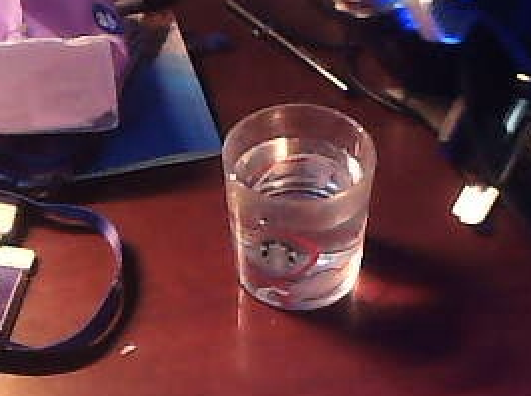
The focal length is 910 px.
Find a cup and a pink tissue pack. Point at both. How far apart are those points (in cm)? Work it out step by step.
Cup: at (297, 161), depth: about 48.7 cm
Pink tissue pack: at (25, 23), depth: about 52.7 cm
Difference across the image: about 18.0 cm
Depth difference = 52.7 - 48.7 = 4.0 cm
Straight-line distance = sqrt(difference across the image^2 + depth difference^2) = sqrt(18.0^2 + 4.0^2) = 18.4 cm
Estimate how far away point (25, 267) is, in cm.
52.4
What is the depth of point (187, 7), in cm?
69.4
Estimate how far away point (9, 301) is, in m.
0.506
